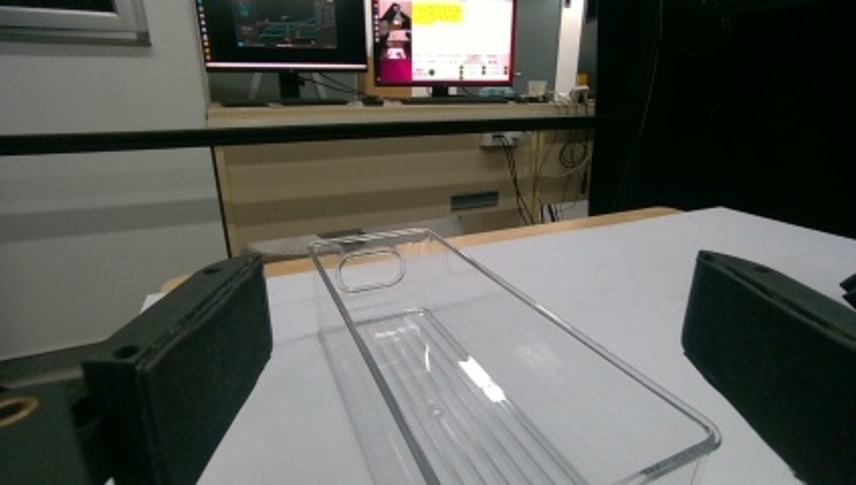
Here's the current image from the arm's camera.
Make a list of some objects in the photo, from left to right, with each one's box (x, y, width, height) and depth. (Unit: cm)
- black computer monitor: [196, 0, 171, 99], 164.0 cm
- clear plastic bin: [309, 228, 410, 257], 30.0 cm
- black computer monitor: [371, 0, 146, 97], 180.7 cm

